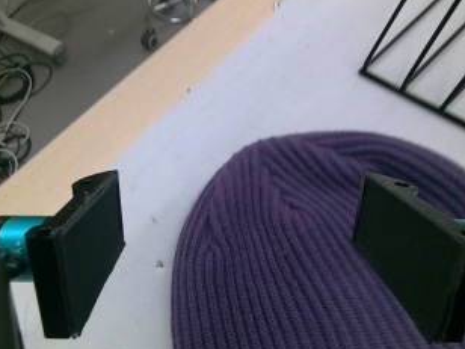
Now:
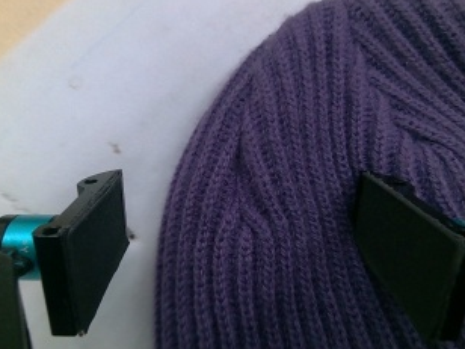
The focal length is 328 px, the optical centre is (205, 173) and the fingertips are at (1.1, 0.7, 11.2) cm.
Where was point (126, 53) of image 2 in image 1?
[159, 170]
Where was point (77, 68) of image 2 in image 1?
[135, 179]
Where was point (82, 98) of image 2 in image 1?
[137, 195]
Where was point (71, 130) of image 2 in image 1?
[131, 211]
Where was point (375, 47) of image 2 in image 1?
[274, 166]
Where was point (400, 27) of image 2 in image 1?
[284, 156]
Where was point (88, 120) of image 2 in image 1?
[140, 206]
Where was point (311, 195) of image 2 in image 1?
[241, 236]
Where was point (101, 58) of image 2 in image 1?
[147, 173]
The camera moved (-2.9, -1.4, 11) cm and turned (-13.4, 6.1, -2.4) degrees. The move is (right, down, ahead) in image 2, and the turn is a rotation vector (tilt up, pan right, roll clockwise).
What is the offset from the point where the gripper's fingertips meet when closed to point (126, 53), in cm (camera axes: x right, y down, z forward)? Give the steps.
Same point in image 1: (159, 170)
Lens distortion: small
Without the rotation = (159, 170) rotated by (13.4, -6.1, 2.4) degrees = (122, 88)
Parallax in y = 88 − 53 = 35 px
Pixels from centre = 88 − 173 = -85 px
Depth = (focal length × move down − pixels from centre × move ahead) / parallax = (328 × (-1.4) − (-85) × 11) / 35 = (-459.2 − (-935)) / 35 = 475.8 / 35 = 13.6 cm
Right of the camera = (x − centre x) × depth / focal length = (126 − 205) × 13.6 / 328 = -3.3 cm
Down from the camera = (y − centre y) × depth / focal length = (53 − 173) × 13.6 / 328 = -5.0 cm
From the fingertips = (right, down, depth) − fingertips = (-3.3, -5.0, 13.6) − (1.1, 0.7, 11.2) = (-4.4, -5.7, 2.4) cm
Between the fingers? no
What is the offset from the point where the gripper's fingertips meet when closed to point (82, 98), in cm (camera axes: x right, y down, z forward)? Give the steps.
Same point in image 1: (137, 195)
Lens distortion: small
Without the rotation = (137, 195) rotated by (13.4, -6.1, 2.4) degrees = (99, 113)
Parallax in x = 99 − 82 = 17 px
Pixels from centre = 99 − 205 = -106 px
Depth = (focal length × move right − pixels from centre × move ahead) / parallax = (328 × (-2.9) − (-106) × 11) / 17 = (-951.2 − (-1166)) / 17 = 214.8 / 17 = 12.6 cm
Right of the camera = (x − centre x) × depth / focal length = (82 − 205) × 12.6 / 328 = -4.7 cm
Down from the camera = (y − centre y) × depth / focal length = (98 − 173) × 12.6 / 328 = -2.9 cm
From the fingertips = (right, down, depth) − fingertips = (-4.7, -2.9, 12.6) − (1.1, 0.7, 11.2) = (-5.8, -3.6, 1.4) cm
Between the fingers? no
